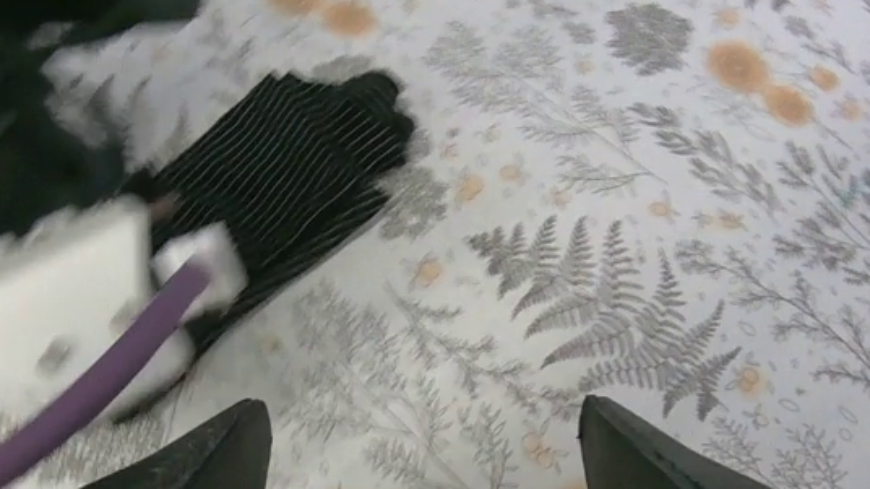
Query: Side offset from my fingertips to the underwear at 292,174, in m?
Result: Laterally, the underwear at 292,174 lies away from the gripper tips by 0.072 meters to the left.
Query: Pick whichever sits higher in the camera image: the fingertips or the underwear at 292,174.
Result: The underwear at 292,174 is higher in the camera image.
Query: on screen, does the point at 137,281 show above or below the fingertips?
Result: The point at 137,281 appears above the fingertips in the photo.
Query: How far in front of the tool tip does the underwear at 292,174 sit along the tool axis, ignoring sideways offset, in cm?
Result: Counting only the direction the gripper points, the underwear at 292,174 is ahead of the jaw tips by 22.6 centimeters.
